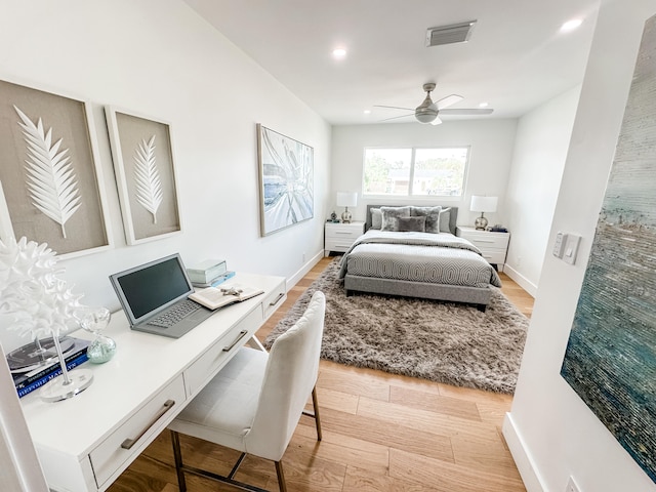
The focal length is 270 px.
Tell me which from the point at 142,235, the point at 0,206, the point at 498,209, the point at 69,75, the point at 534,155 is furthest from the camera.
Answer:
the point at 498,209

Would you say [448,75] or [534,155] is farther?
[534,155]

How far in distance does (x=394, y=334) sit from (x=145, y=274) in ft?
6.48

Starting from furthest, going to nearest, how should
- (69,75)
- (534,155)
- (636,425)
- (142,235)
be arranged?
(534,155) > (142,235) > (69,75) > (636,425)

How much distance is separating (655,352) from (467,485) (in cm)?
106

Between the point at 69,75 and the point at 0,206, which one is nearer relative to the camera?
the point at 0,206

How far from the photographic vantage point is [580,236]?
3.35ft

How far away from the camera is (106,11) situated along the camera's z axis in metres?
1.19

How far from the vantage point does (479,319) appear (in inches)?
107

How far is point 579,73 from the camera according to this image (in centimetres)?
254

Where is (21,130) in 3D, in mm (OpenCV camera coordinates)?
(-1072, -403, 946)

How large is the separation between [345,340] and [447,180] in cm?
373

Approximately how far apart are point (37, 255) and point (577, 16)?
2946mm

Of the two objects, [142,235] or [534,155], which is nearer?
[142,235]

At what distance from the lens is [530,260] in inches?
141

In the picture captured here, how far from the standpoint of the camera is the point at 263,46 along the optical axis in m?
2.11

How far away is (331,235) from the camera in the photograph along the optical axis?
490 cm

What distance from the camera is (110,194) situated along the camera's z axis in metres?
1.25

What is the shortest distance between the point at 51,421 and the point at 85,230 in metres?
0.76

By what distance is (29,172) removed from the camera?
38.4 inches

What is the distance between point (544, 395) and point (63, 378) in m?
1.82

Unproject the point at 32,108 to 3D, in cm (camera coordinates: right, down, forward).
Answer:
(-106, -50, 97)

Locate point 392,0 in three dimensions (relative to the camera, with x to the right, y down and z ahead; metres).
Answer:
(0.37, -1.43, 1.58)
